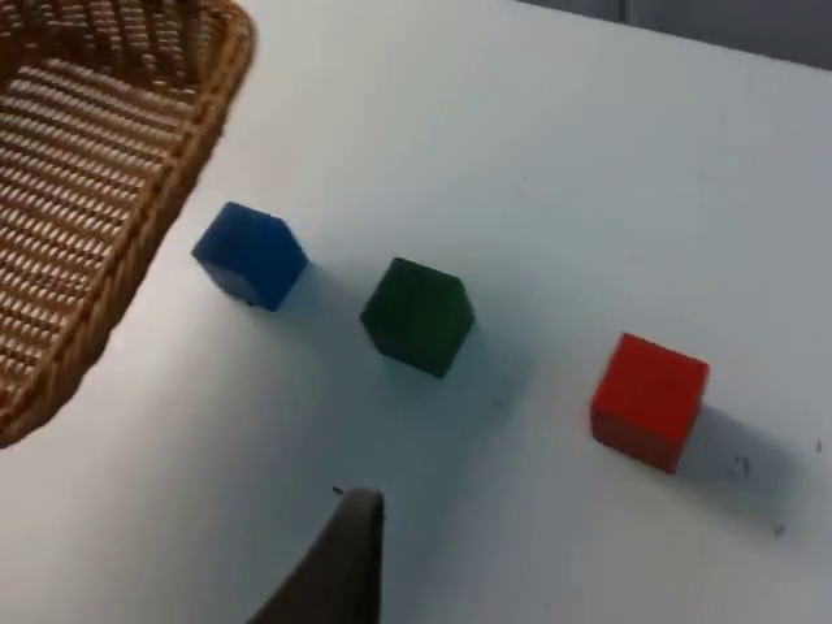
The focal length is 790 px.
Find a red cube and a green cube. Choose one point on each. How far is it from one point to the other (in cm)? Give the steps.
Red cube: at (648, 395), depth: about 43.2 cm
Green cube: at (417, 317), depth: about 48.4 cm
Offset across the image: about 13.2 cm
Depth offset = 48.4 - 43.2 = 5.2 cm
Distance = sqrt(offset across the image^2 + depth offset^2) = sqrt(13.2^2 + 5.2^2) = 14.2 cm
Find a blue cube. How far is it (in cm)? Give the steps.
Position in the image: (250, 252)
Edge pixels: (209, 227), (293, 282)
Span in the image = sqrt((293 - 209)^2 + (282 - 227)^2) = 100 px
Physical span: about 7.1 cm
Depth = focal length * physical span / span in the image = 790 * 7.1 / 100 = 56.1 cm
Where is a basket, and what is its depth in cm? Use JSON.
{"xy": [117, 87], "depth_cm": 51.4}
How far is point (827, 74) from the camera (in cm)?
57.1
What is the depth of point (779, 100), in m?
0.569
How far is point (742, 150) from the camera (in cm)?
55.5
